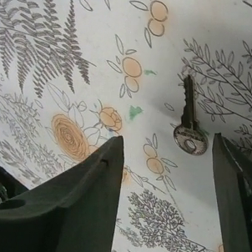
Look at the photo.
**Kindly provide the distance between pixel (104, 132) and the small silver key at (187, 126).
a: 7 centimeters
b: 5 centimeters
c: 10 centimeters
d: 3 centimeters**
a

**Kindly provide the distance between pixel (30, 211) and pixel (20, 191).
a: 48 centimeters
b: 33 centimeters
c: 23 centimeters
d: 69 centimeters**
b

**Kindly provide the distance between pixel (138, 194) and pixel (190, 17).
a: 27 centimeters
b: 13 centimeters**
b

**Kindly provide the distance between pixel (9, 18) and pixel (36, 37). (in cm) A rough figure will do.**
3 centimeters

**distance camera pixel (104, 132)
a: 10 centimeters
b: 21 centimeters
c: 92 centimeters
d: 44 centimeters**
b

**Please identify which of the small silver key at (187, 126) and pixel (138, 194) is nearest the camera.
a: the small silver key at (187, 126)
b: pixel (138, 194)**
a

